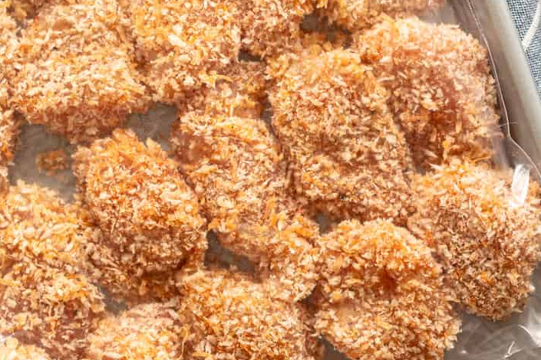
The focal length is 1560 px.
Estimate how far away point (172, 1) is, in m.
0.563
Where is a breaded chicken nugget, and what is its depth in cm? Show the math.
Pixel: (247, 180)
Endpoints: (208, 89), (296, 299)
Span in pixels = √((296 - 208)² + (299 - 89)²) = 228 px
Physical span ≈ 8.2 cm
Depth = focal length · physical span / span in pixels = 1560 · 8.2 / 228 = 56.1 cm
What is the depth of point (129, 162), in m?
0.560
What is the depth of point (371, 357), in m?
0.558
